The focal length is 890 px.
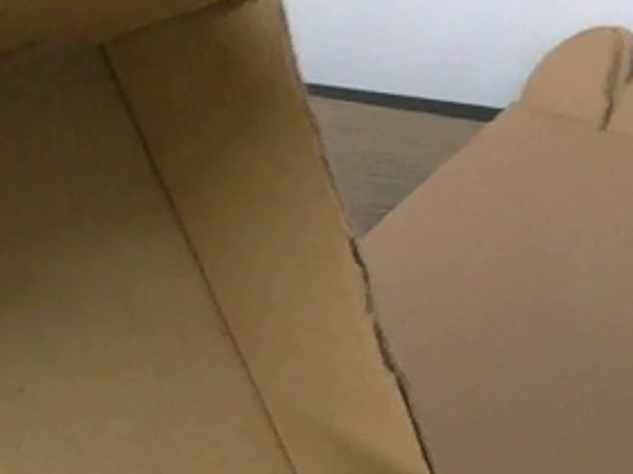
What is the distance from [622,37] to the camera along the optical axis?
1.556ft

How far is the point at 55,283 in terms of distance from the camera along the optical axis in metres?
0.164

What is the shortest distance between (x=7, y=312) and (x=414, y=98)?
1.500 ft

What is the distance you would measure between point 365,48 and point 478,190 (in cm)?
17.0

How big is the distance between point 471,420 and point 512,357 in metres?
0.036

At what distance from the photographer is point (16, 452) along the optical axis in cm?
16.5

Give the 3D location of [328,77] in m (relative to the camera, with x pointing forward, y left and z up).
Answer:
(0.633, -0.009, 0.113)

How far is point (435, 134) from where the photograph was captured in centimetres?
52.7

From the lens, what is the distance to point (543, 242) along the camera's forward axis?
1.398ft

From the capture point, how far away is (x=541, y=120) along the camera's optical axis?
50.0 cm

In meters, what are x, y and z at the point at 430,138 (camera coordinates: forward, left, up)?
(0.526, -0.068, 0.058)

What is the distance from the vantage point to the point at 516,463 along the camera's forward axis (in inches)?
13.38

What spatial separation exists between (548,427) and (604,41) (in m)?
0.232

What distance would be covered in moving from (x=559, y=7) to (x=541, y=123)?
0.209 ft

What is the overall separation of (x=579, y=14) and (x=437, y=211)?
137mm

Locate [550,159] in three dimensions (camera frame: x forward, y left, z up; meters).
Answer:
(0.472, -0.125, 0.041)

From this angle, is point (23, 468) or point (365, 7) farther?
point (365, 7)

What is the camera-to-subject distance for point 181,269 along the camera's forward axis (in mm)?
171

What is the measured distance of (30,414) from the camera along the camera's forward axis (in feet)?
0.542
